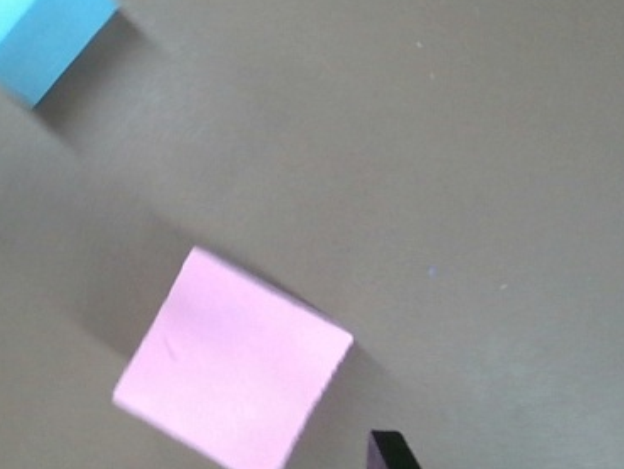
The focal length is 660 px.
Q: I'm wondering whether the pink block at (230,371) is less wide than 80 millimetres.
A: Yes.
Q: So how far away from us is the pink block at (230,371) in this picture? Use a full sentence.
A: Along the camera's viewing axis, the pink block at (230,371) is 221 millimetres out.
